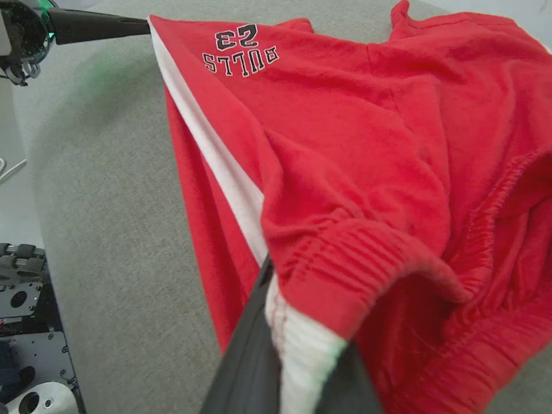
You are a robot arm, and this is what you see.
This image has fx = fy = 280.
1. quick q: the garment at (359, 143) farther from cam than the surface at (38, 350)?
no
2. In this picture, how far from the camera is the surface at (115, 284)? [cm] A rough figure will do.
That's 19 centimetres.
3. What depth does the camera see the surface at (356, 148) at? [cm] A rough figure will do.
Its depth is about 18 centimetres.
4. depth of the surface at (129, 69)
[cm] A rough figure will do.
Roughly 29 centimetres from the viewpoint.
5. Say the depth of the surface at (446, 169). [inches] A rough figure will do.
The surface at (446, 169) sits about 6 inches away.
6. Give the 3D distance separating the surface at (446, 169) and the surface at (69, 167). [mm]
Roughly 283 millimetres in a straight line.
